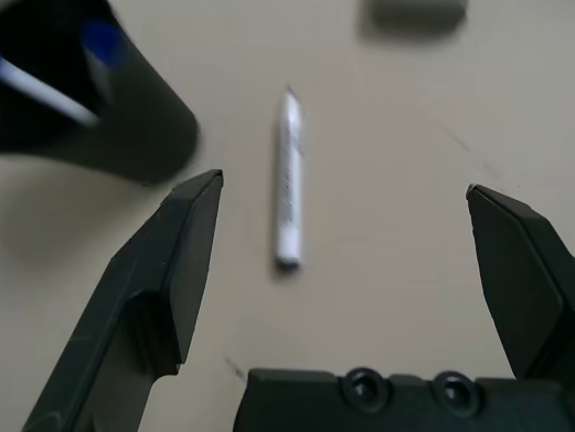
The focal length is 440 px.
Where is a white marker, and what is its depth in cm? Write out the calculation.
Position in the image: (288, 243)
Edge pixels: (289, 88), (289, 267)
Apparent size = 267 - 88 = 179 px
Actual size ~ 12.0 cm
Depth = focal length * actual size / apparent size = 440 * 12.0 / 179 = 29.5 cm
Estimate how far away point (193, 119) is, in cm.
29.5
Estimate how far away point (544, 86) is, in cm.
27.8
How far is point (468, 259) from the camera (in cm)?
25.7
